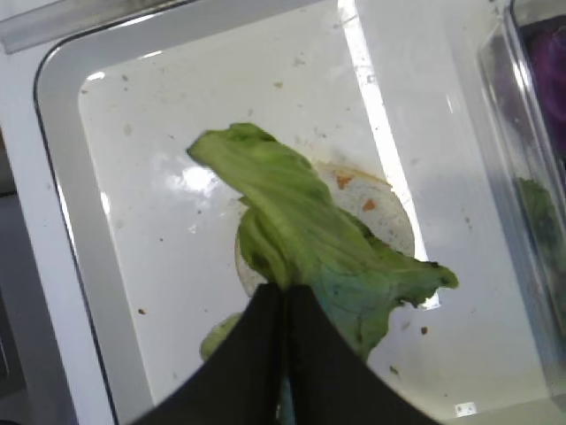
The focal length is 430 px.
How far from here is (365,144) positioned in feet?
0.770

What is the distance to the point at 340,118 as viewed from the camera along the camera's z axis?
0.236 m

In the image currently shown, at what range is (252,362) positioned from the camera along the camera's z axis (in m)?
0.079

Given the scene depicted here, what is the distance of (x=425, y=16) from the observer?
0.232 metres

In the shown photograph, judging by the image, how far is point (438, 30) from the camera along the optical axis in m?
0.231

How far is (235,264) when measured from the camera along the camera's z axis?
24.2 cm

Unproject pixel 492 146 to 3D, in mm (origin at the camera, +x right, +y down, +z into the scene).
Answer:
(109, -28, 229)

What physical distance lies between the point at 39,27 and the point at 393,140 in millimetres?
212

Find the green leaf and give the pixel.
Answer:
(305, 240)

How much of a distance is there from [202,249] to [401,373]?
128 mm

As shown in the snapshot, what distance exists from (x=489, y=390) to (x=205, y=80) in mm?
227

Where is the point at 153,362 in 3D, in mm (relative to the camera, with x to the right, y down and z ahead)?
(-75, 93, 248)

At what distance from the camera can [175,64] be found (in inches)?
9.64

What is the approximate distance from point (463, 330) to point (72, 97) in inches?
9.92

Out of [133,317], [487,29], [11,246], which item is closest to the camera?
[487,29]

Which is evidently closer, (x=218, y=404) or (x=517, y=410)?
(x=218, y=404)

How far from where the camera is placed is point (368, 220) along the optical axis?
222 millimetres

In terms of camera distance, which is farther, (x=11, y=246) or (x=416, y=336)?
(x=11, y=246)
